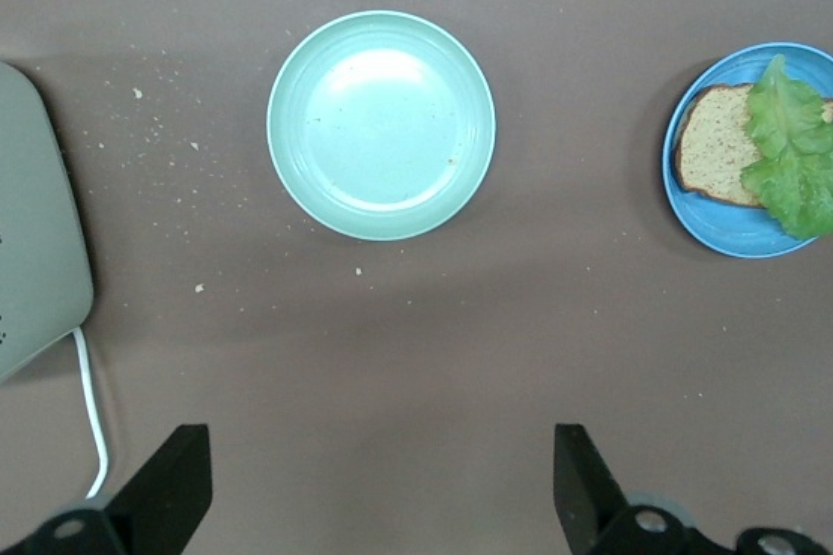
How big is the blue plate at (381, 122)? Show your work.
Actual size: about 19.9 cm
Edges: (381, 11), (381, 239)
Size in pixels = 239 - 11 = 228 px
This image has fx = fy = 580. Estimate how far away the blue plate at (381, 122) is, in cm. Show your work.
Depth = focal length * actual size / size in pixels = 580 * 19.9 / 228 = 50.6 cm
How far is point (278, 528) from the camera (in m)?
0.60
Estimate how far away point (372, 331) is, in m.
0.57
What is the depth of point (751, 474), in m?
0.62
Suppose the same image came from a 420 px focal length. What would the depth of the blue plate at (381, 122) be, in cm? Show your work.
Depth = focal length * actual size / size in pixels = 420 * 19.9 / 228 = 36.7 cm
